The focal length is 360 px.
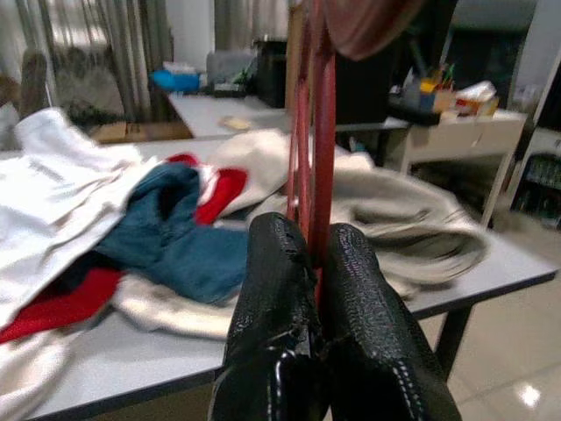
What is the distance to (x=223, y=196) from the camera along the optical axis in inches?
19.35

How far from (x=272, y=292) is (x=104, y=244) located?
0.280 metres

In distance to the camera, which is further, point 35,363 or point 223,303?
point 223,303

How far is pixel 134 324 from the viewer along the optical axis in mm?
320

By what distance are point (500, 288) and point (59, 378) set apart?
0.428 m

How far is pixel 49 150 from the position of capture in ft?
1.248

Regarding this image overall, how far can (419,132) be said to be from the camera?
44.59 inches

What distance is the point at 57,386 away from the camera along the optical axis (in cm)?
26.1

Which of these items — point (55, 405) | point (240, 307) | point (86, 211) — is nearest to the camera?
point (240, 307)

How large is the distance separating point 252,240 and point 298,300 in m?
0.023

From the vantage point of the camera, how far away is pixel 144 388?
26.5 centimetres

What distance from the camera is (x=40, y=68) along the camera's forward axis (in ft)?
4.226

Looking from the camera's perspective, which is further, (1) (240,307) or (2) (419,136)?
(2) (419,136)

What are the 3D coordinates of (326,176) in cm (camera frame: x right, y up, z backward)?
(0.9, 0.5, -6.9)

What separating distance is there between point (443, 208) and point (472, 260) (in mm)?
78

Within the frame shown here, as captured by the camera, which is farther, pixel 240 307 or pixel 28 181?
pixel 28 181

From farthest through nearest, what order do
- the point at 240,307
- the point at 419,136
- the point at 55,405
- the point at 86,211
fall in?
the point at 419,136
the point at 86,211
the point at 55,405
the point at 240,307

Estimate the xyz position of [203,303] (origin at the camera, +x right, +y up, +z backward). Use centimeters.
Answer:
(-6.8, -9.1, -32.7)

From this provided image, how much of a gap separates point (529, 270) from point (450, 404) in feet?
1.501

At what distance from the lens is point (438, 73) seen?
115.6 centimetres

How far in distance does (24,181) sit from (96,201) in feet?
0.298

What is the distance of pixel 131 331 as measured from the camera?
1.025ft

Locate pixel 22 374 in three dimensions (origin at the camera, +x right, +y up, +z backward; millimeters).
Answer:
(-171, -115, -243)
